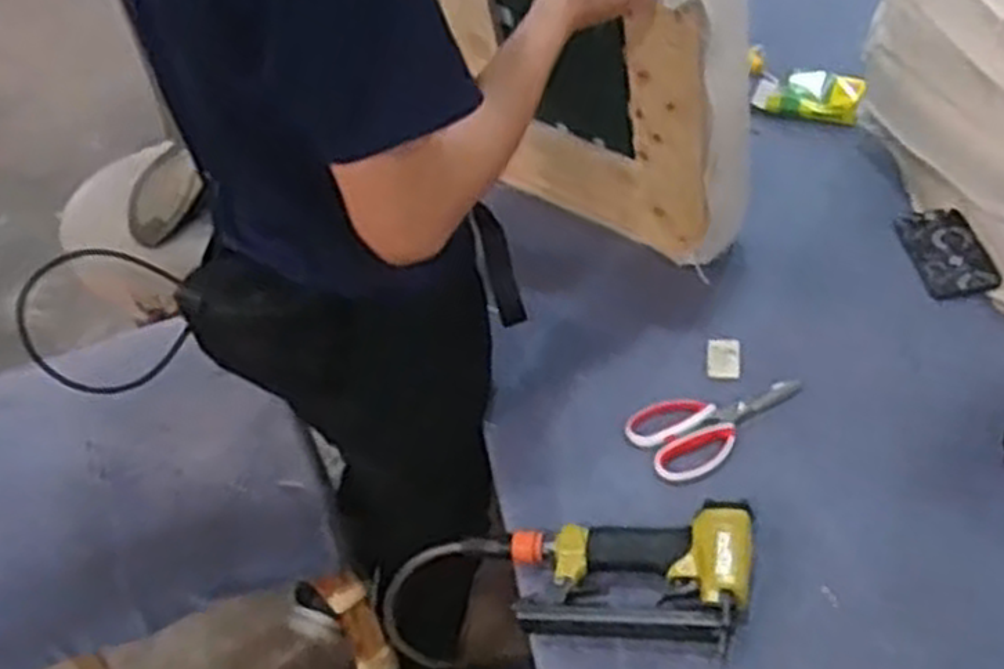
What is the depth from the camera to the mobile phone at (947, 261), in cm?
127.0
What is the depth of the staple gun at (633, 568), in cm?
93.0
